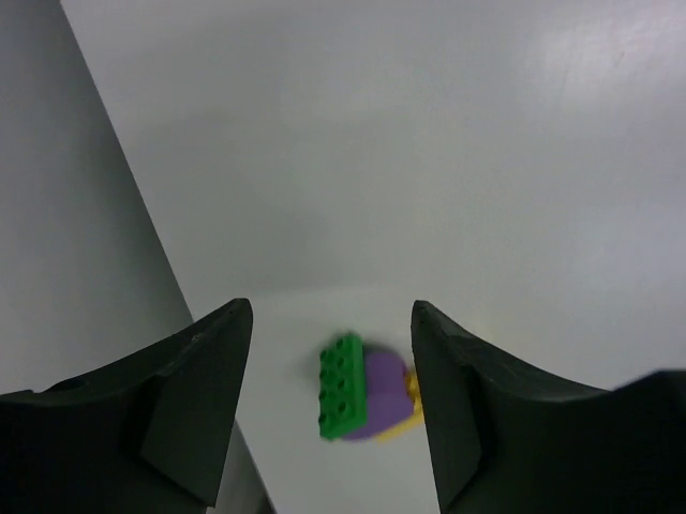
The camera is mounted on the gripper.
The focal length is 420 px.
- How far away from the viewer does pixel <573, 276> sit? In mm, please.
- Around 245 mm.
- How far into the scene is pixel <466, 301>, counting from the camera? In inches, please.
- Roughly 10.5 in.
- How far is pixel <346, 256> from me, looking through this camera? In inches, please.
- Depth: 10.7 in.
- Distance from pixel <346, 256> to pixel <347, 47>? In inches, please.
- Roughly 4.8 in.
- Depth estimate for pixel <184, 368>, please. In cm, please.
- That's 9.1 cm.
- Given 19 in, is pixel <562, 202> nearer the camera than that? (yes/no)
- yes
